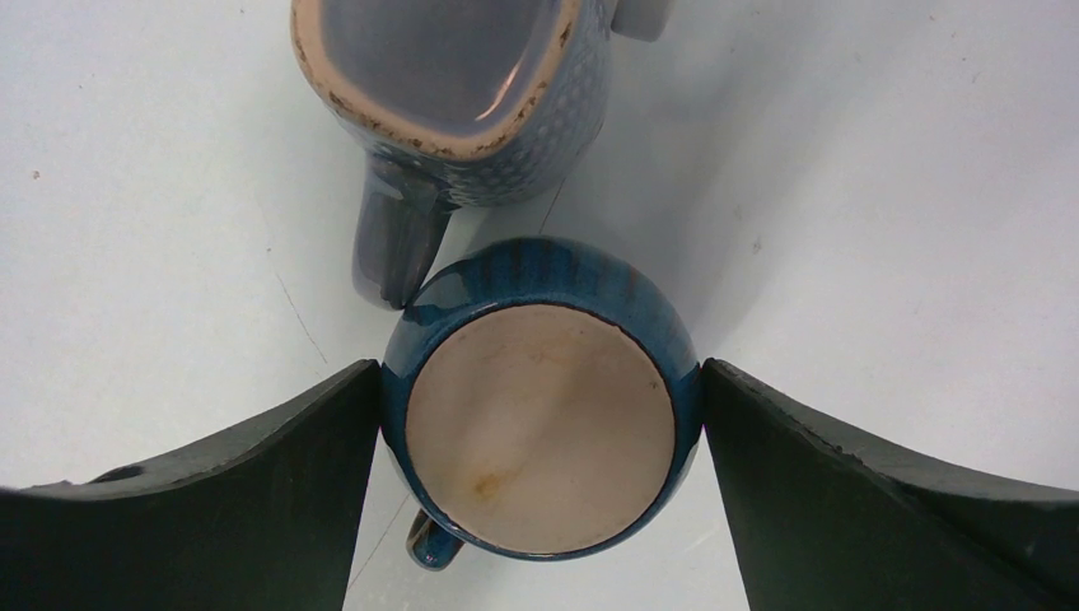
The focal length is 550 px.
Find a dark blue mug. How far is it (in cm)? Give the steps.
Position in the image: (541, 427)
Edge pixels: (528, 237), (555, 559)
Size in the image = √((555 - 528)² + (559 - 237)²) = 323 px
Actual size ≈ 7.9 cm
Distance = focal length · actual size / size in the image = 550 · 7.9 / 323 = 13.5 cm
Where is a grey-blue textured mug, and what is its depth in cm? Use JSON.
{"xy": [445, 77], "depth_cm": 8.5}
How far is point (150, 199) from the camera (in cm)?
17.6
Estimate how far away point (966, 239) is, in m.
0.178
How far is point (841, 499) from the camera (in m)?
0.078
